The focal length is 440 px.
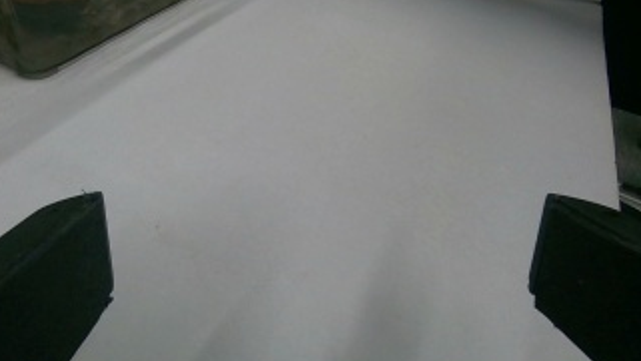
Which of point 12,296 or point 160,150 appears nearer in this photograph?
point 12,296

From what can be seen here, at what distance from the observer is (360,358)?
0.14 m

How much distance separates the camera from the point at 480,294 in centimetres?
16.2

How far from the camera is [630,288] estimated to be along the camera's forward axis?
7.3 centimetres

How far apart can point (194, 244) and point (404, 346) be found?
0.255 feet

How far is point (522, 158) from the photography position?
0.22m

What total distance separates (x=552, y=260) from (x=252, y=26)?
22.3 centimetres

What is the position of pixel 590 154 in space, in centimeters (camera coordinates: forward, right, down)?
(23.6, 13.8, -1.3)

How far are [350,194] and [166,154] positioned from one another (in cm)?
7.8

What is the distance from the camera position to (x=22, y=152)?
0.16 metres

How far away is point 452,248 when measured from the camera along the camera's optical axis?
0.569 feet

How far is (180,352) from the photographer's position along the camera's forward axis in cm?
12.4

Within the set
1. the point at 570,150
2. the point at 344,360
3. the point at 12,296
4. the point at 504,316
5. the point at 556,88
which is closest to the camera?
the point at 12,296

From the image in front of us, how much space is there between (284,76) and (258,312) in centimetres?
13.5

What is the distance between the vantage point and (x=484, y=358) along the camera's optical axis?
145 mm

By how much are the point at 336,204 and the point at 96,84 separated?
12.7 cm

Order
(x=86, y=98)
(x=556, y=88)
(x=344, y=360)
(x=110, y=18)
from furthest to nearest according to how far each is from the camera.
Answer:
(x=556, y=88) > (x=110, y=18) > (x=86, y=98) > (x=344, y=360)

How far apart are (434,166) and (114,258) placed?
14.1cm

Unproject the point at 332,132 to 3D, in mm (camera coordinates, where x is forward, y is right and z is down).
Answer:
(207, 5, -23)

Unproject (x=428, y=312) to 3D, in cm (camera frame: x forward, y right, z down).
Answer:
(15.2, 3.6, 4.5)

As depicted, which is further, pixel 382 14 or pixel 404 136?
pixel 382 14

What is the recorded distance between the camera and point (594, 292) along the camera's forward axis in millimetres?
78

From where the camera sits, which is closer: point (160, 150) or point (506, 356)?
point (506, 356)
